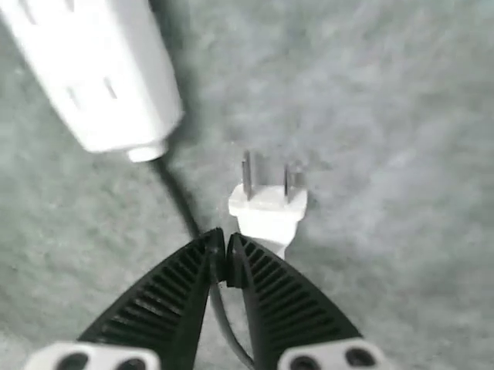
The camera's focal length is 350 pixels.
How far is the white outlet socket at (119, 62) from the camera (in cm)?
9.5
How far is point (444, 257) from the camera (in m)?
0.120
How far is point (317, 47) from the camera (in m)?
0.095
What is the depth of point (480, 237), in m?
0.114
